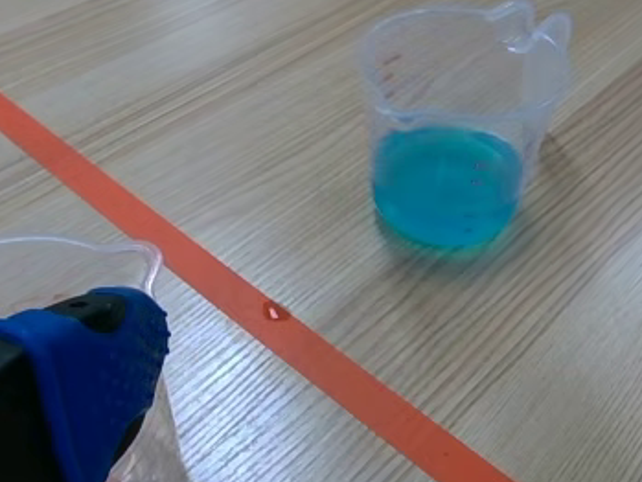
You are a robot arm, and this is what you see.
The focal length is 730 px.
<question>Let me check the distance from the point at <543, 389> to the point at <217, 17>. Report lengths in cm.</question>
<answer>approx. 35.5 cm</answer>
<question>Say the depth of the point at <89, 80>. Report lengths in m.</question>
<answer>approx. 0.466 m</answer>
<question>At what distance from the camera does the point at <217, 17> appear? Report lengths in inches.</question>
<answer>approx. 20.6 in</answer>
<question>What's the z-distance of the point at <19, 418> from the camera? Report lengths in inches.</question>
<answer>approx. 3.4 in</answer>
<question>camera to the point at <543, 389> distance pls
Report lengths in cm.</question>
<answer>approx. 29.5 cm</answer>
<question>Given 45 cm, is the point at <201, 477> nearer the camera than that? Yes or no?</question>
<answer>yes</answer>
